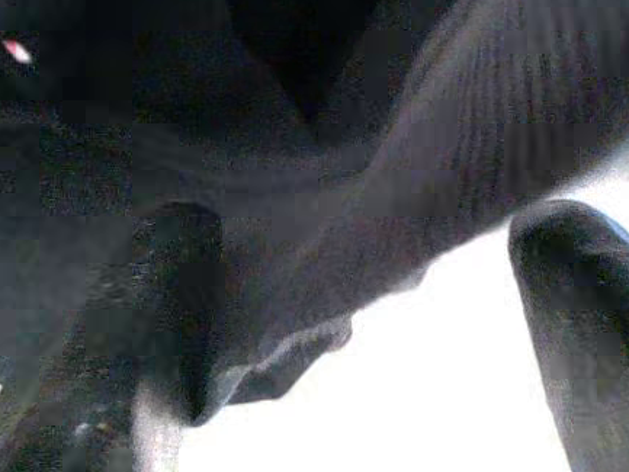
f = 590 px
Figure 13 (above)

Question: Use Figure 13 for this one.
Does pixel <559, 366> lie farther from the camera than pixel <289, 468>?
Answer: No

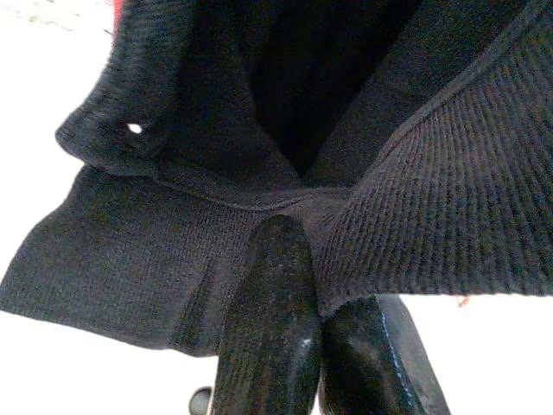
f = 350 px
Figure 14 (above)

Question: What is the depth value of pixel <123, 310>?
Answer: 9.9 cm

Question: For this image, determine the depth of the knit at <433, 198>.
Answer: 5.8 cm

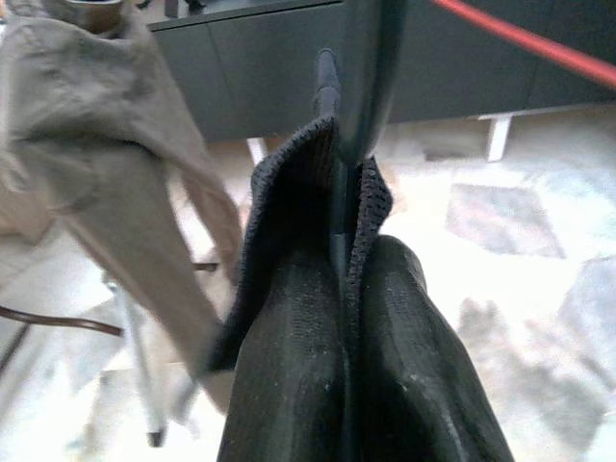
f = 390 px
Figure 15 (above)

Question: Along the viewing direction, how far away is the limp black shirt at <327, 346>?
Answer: 5.6 cm

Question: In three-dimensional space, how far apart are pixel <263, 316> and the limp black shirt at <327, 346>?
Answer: 1.4 cm

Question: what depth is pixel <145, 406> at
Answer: 72.8 cm

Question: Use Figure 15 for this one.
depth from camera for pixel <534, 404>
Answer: 68.9 cm

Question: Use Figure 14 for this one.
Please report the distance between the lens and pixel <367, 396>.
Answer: 5.5 cm

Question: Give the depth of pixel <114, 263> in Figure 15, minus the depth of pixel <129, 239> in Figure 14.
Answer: 27.6 cm

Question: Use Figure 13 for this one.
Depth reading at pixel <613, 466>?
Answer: 7.1 cm

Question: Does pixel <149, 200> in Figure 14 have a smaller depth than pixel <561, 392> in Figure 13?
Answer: No

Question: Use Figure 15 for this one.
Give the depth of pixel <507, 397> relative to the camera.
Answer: 70.3 cm

